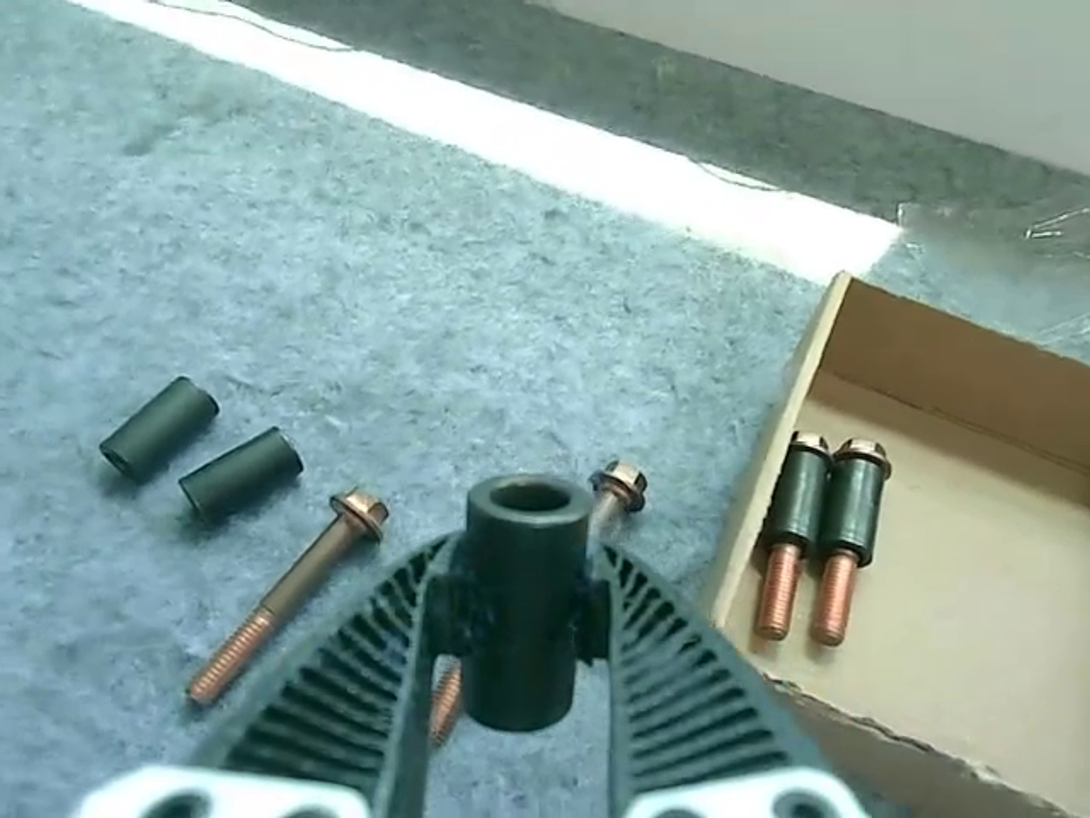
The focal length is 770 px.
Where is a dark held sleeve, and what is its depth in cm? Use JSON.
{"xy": [530, 588], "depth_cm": 10.7}
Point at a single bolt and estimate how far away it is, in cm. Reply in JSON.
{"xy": [292, 588], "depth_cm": 22.9}
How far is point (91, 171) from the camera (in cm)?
33.8
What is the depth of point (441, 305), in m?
0.315
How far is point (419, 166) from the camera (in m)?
0.367
